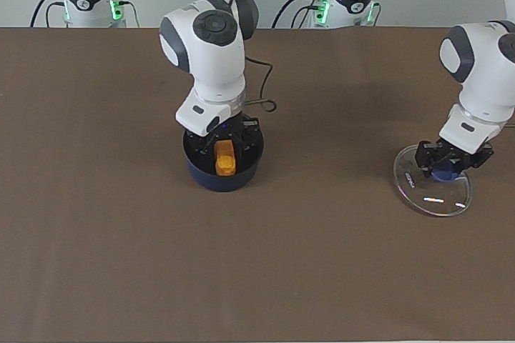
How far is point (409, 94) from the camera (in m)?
1.105
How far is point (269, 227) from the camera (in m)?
0.902
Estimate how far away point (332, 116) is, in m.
1.074
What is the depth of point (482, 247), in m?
0.884
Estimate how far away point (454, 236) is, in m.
0.894
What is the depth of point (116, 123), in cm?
104.7
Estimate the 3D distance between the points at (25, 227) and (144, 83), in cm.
43.4
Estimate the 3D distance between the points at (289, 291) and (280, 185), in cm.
22.0
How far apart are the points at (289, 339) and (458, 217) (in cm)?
44.2
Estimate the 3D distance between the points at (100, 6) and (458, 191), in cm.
107.0
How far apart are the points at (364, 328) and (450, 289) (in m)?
0.191
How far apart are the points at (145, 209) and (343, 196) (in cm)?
42.5
